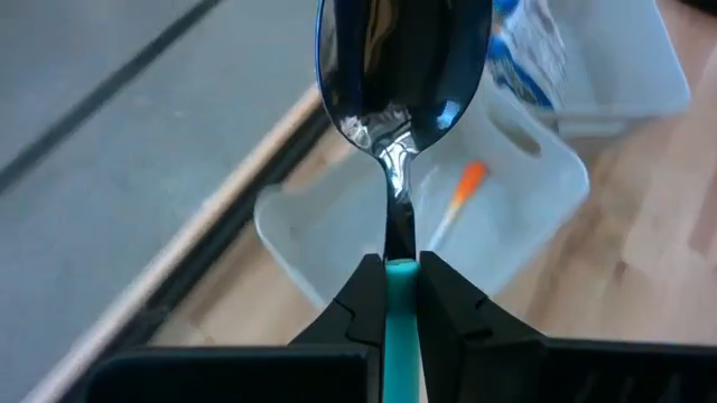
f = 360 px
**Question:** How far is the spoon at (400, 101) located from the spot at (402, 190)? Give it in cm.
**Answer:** 2.3

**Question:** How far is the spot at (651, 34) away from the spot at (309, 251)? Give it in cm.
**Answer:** 33.3

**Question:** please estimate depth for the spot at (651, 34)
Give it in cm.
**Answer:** 29.5

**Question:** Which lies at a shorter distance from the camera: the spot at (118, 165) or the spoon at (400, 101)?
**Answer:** spoon at (400, 101)

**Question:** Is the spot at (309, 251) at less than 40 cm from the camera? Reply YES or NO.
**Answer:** YES

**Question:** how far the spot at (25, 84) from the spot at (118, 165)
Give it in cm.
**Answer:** 54.7

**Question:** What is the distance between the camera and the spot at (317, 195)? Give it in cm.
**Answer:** 31.5

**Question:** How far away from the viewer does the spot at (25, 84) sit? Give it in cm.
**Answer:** 136.4

